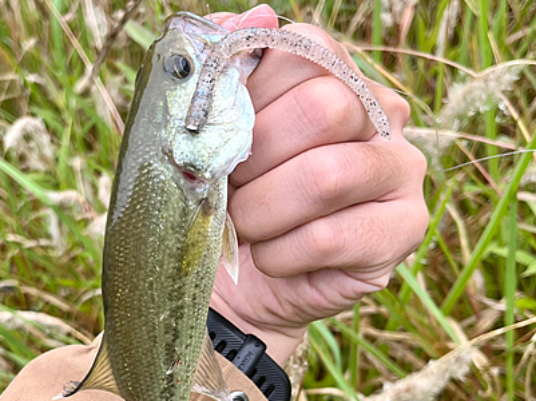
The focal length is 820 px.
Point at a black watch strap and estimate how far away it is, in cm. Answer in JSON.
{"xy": [250, 358], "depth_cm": 32.9}
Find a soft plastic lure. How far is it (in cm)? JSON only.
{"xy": [282, 44], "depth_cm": 25.4}
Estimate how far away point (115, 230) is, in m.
0.27
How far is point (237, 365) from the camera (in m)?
0.33
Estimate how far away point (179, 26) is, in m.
0.28
